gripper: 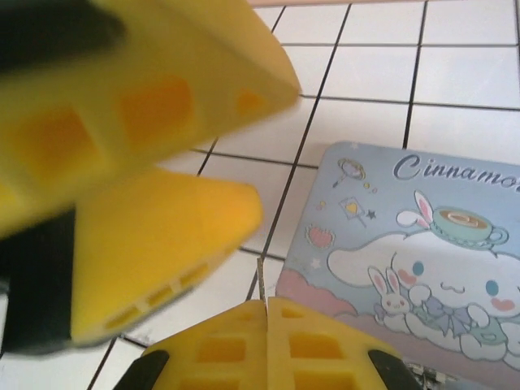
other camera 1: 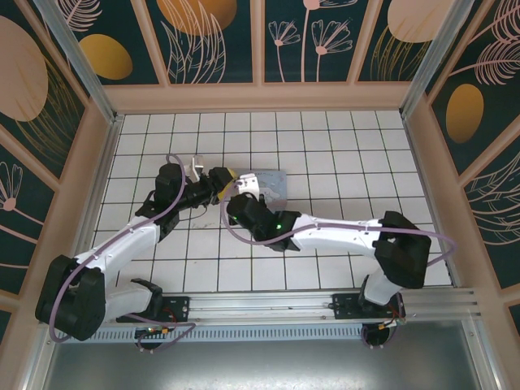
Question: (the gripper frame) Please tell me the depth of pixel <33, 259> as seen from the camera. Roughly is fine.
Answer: 3 inches.

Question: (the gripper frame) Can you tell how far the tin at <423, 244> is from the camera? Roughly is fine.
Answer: 7 inches.

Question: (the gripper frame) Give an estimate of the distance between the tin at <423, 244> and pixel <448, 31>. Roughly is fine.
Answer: 13 inches.

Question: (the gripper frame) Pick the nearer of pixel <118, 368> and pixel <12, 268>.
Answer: Pixel <12, 268>.

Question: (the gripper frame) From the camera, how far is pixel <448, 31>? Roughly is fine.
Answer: 15 inches.

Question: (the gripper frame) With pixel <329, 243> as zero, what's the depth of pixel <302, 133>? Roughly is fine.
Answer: 6 inches.

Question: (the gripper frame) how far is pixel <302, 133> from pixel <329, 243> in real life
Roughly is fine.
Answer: 7 inches.

